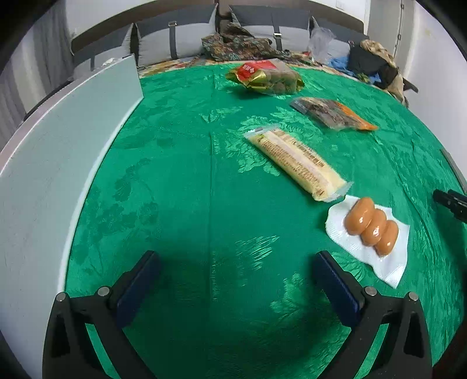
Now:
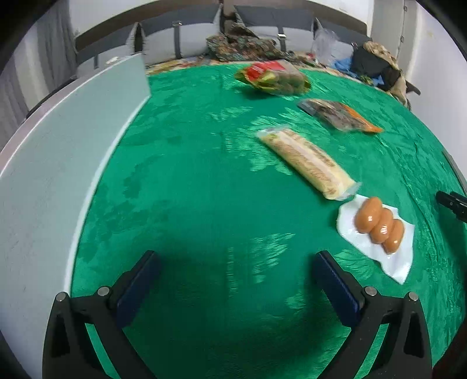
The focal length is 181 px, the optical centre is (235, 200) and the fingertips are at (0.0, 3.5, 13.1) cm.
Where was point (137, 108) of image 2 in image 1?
[130, 109]
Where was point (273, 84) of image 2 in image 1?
[264, 83]
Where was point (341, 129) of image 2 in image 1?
[334, 127]
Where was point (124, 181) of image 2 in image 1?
[116, 184]
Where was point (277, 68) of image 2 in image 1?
[269, 67]
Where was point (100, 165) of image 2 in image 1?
[94, 166]
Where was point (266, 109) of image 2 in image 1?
[257, 109]
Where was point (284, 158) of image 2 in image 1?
[272, 159]
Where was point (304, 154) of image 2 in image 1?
[292, 154]
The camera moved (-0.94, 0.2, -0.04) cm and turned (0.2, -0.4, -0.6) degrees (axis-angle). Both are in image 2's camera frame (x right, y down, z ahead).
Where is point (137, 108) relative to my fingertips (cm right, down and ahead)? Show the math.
Same point in image 1: (130, 109)
Lens distortion: too large to triangulate
Estimated depth ≈ 23.3 cm
Right of the camera ≈ -15.7 cm
Down from the camera ≈ -14.9 cm
Offset = (right, down, depth) - fingertips = (-15.7, -14.9, 23.3) - (0.0, 3.5, 13.1) = (-15.7, -18.4, 10.2) cm
Between the fingers? no
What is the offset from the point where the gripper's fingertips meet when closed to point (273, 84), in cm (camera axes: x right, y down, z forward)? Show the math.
Same point in image 1: (264, 83)
Lens distortion: too large to triangulate
Estimated depth ≈ 22.3 cm
Right of the camera ≈ 5.6 cm
Down from the camera ≈ -17.0 cm
Offset = (right, down, depth) - fingertips = (5.6, -17.0, 22.3) - (0.0, 3.5, 13.1) = (5.6, -20.5, 9.2) cm
Between the fingers? no
